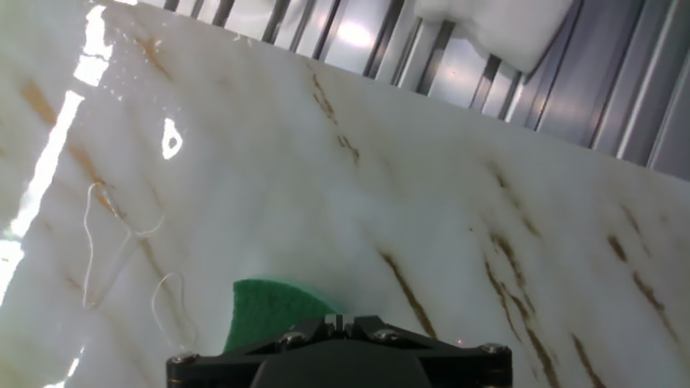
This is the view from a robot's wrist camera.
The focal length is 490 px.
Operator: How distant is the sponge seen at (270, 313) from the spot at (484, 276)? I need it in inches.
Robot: 5.8 in
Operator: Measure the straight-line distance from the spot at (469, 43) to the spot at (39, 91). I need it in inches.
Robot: 12.8 in
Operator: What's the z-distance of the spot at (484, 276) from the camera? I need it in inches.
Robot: 13.3 in
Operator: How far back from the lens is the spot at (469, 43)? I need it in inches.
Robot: 13.8 in
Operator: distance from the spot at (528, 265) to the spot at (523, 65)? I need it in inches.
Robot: 5.4 in
